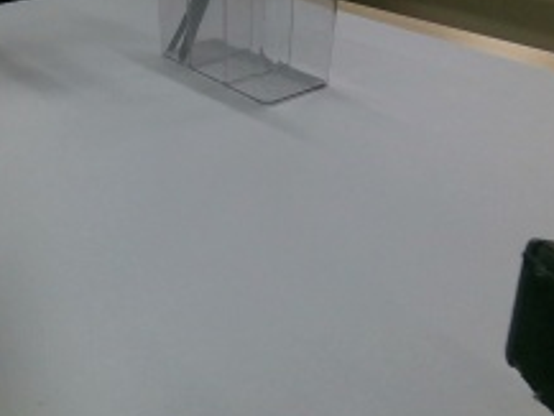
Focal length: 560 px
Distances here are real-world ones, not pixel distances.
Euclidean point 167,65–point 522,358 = 36.9 cm
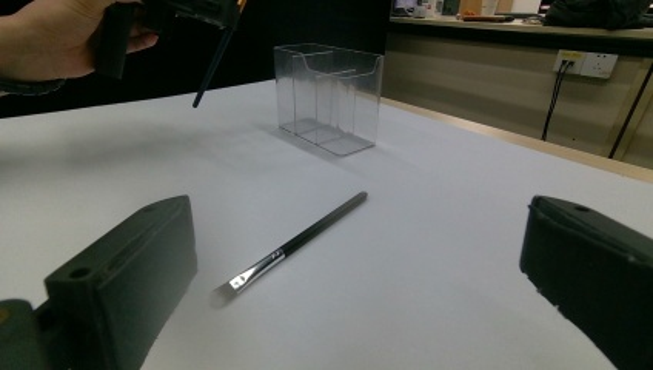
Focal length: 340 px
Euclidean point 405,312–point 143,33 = 37.1 cm
